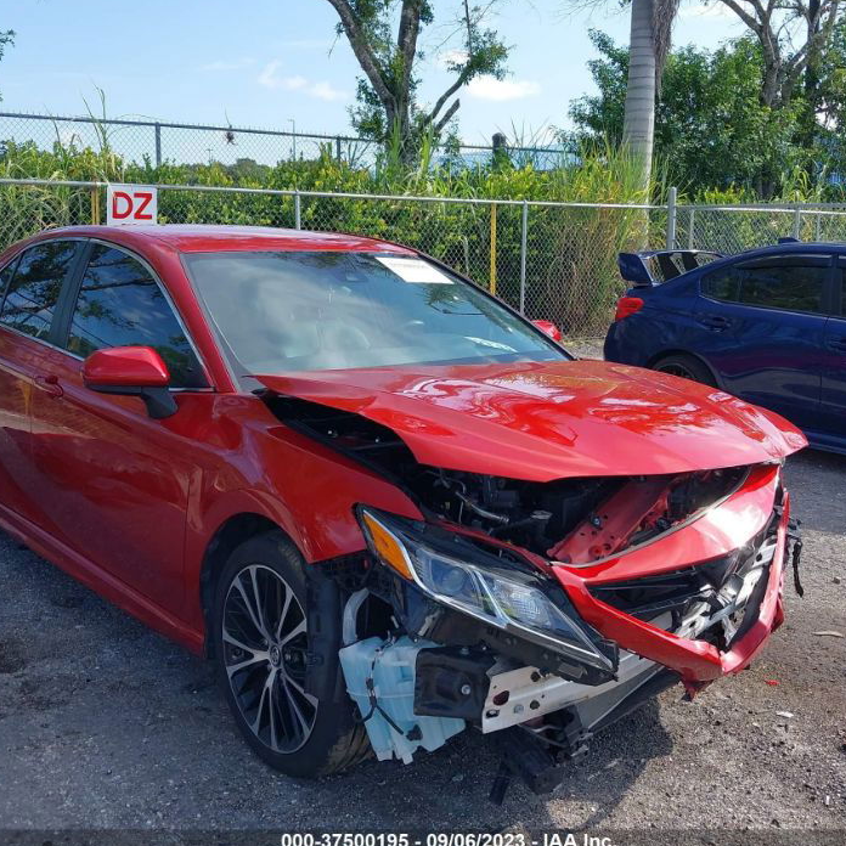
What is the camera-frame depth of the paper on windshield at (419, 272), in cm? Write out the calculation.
Opposite edges: (376, 257), (453, 283)
True size across the line of sight ~ 36.0 cm
Size in pixels = sqrt((453 - 376)**2 + (283 - 257)**2) = 81 px
Focal length ~ 1020 px
Depth = focal length * true size / size in pixels = 1020 * 36.0 / 81 = 453.3 cm
